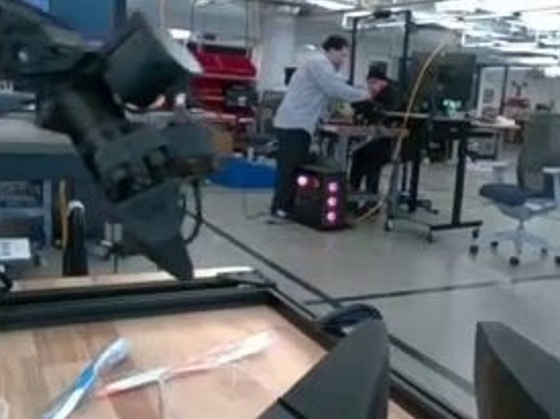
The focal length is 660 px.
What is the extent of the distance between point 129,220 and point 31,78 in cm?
16.5

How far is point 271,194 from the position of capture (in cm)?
644.7

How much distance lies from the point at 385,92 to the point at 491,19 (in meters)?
1.400

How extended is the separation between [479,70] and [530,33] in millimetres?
942

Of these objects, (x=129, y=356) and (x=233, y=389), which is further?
(x=129, y=356)

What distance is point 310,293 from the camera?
12.354 ft

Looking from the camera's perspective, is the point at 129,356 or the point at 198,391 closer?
the point at 198,391

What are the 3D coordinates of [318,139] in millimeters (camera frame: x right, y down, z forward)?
(344, -593, 5634)

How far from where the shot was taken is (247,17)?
6.077m

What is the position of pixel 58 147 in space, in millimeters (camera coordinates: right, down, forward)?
(-372, -104, 1186)

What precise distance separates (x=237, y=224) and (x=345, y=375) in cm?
530.8

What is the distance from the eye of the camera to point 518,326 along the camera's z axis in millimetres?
3371

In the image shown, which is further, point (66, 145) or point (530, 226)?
point (530, 226)

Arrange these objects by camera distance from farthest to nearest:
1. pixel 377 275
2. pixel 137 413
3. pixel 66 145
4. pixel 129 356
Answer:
1. pixel 377 275
2. pixel 66 145
3. pixel 129 356
4. pixel 137 413

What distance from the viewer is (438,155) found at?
5.768 metres

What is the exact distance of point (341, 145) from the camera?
554.9cm

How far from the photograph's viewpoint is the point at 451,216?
18.391 ft

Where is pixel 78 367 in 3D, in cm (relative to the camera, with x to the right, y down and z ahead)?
(-18.5, 14.7, 63.8)

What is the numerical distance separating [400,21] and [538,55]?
1314mm

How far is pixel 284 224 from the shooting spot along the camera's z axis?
17.999 feet

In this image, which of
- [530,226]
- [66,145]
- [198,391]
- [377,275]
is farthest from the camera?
[530,226]

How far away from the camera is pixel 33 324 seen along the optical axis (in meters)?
0.732

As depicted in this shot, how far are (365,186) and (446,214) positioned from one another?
0.763m
